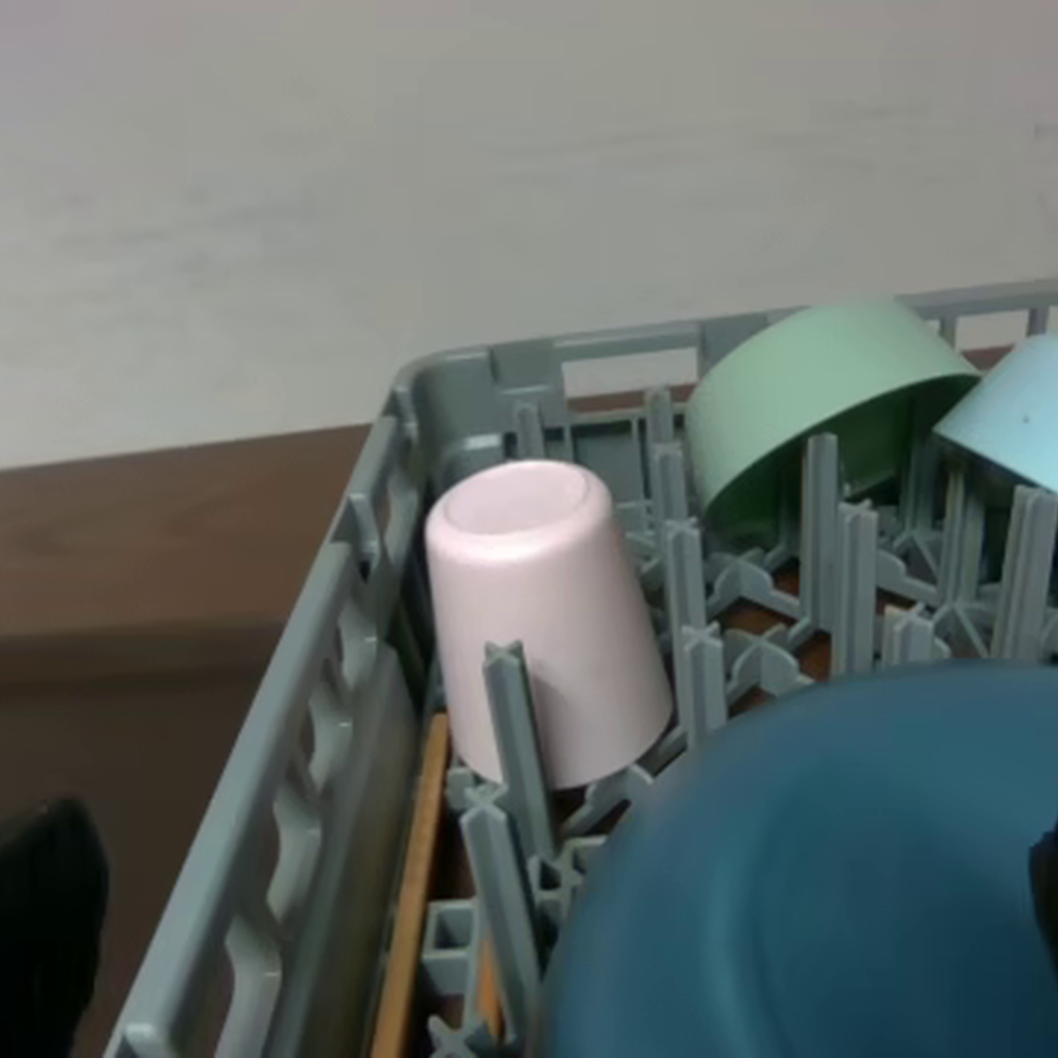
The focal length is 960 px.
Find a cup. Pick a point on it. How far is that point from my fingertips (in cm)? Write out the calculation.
Where the fingertips would meet: pixel (553, 874), depth ≈ 9.5 cm
Cup: pixel (527, 556), depth ≈ 26.6 cm
Forward = object depth − fingertip depth = 26.6 − 9.5 = 17.1 cm
Right of the fingertips ≈ -0.8 cm
Down from the fingertips ≈ -2.6 cm
Straight-line distance = √(forward² + right² + down²) = √(17.1² + (-0.8)² + (-2.6)²) = 17.3 cm
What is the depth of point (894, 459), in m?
0.41
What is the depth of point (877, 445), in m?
0.40
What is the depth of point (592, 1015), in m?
0.15
